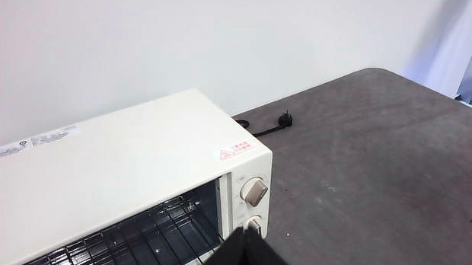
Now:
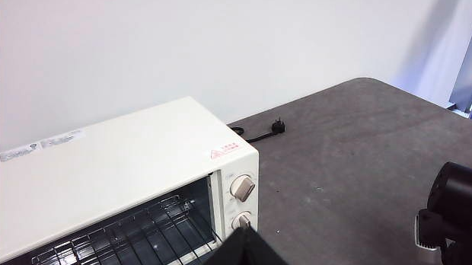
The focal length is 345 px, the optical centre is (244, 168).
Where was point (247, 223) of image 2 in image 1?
[258, 228]
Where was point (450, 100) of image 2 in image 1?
[458, 91]
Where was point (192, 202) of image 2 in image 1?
[197, 203]
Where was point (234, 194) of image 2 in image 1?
[244, 198]
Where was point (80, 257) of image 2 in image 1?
[75, 264]
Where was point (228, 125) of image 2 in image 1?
[234, 118]
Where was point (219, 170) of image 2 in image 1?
[229, 173]
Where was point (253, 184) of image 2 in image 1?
[265, 188]
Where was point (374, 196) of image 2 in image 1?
[388, 197]
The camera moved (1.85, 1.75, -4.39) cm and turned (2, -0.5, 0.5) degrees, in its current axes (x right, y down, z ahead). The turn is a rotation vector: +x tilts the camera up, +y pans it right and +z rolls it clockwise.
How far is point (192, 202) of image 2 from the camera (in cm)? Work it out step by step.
Same point in image 1: (197, 203)
Lens distortion: small
With the camera's turn undone = (197, 203) rotated by (-2, 0.5, -0.5) degrees = (200, 216)
Disparity in y = 216 − 202 = 14 px
Pixels from centre = 216 − 168 = 48 px
Depth = (focal length × move down − pixels from centre × move ahead) ÷ disparity = (345 × 1.75 − 48 × (-4.39)) ÷ 14 = (603.75 − (-210.72)) ÷ 14 = 814.47 ÷ 14 = 58.2 cm
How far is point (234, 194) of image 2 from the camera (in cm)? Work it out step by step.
Same point in image 1: (244, 198)
Lens distortion: small
With the camera's turn undone = (244, 198) rotated by (-2, 0.5, -0.5) degrees = (247, 210)
Disparity in y = 210 − 194 = 16 px
Pixels from centre = 210 − 168 = 42 px
Depth = (focal length × move down − pixels from centre × move ahead) ÷ disparity = (345 × 1.75 − 42 × (-4.39)) ÷ 16 = (603.75 − (-184.38)) ÷ 16 = 788.13 ÷ 16 = 49.3 cm
